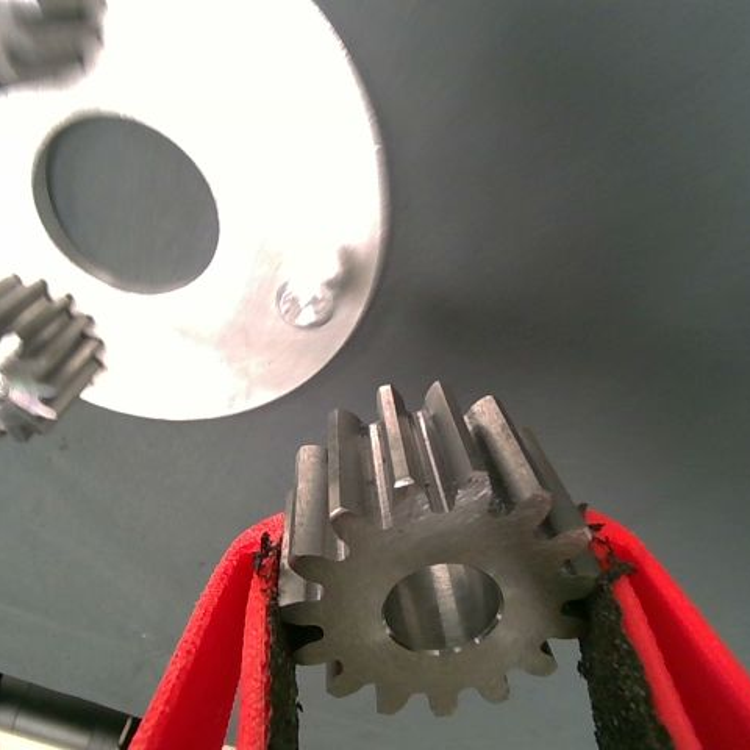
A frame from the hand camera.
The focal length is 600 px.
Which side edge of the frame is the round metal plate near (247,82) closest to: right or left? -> Left.
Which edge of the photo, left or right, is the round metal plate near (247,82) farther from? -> Right.
